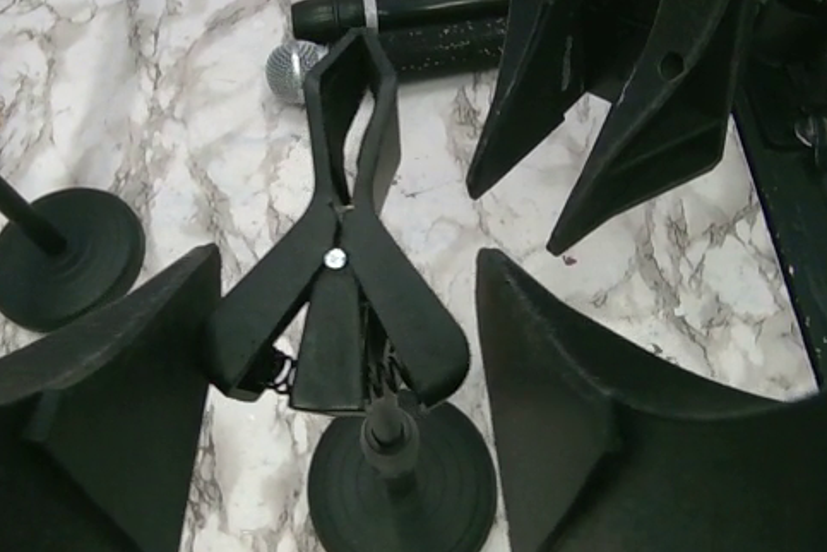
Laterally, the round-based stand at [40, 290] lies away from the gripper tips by 9.0 in left.
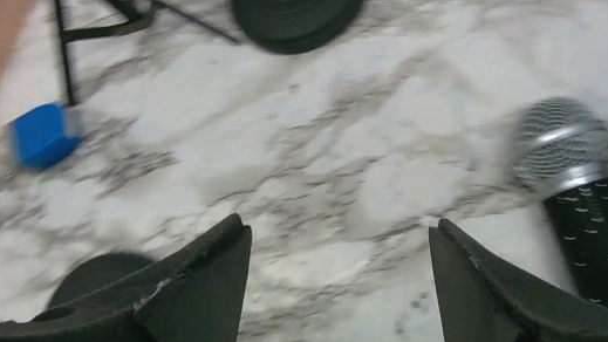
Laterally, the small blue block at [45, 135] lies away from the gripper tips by 9.3 in left.
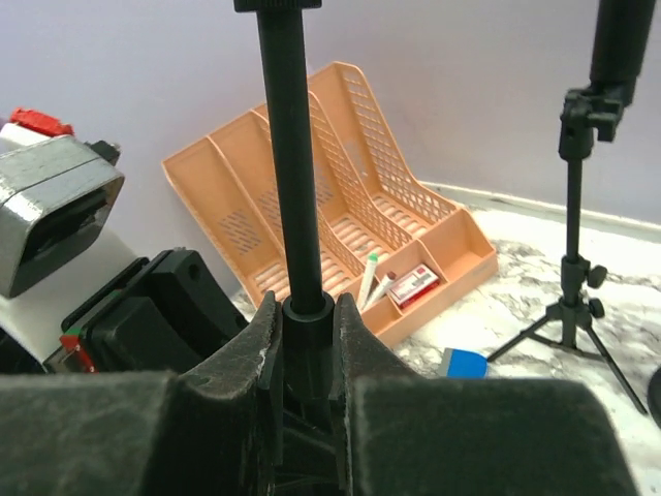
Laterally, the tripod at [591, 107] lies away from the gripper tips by 7.1 in right.
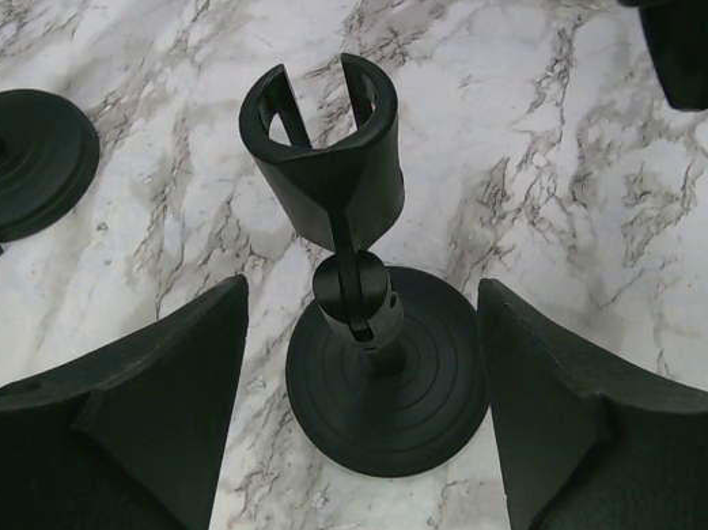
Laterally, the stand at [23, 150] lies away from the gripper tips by 9.0 in left.
